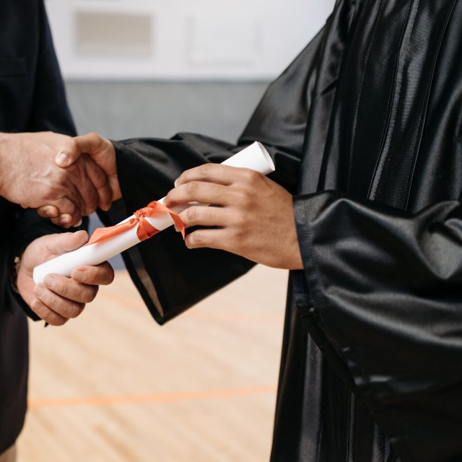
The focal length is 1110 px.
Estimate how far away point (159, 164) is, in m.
1.313
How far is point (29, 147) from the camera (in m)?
1.260
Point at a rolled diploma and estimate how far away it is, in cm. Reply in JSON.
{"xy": [162, 223], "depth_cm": 116.1}
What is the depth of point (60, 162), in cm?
124.9
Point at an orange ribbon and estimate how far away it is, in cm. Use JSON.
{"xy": [140, 223], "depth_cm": 116.2}
